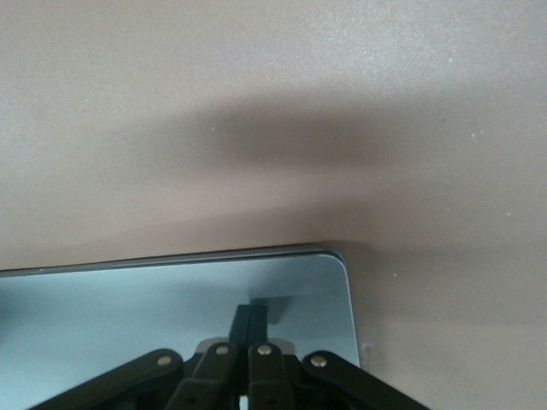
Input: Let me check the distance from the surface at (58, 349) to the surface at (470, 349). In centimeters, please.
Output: 24.0 centimeters
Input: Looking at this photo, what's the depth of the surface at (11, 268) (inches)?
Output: 8.0 inches
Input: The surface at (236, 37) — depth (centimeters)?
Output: 13.7 centimeters
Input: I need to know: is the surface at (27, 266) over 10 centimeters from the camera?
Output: Yes
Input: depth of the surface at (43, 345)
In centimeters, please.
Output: 21.0 centimeters
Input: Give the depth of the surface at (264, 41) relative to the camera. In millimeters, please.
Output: 136 millimeters
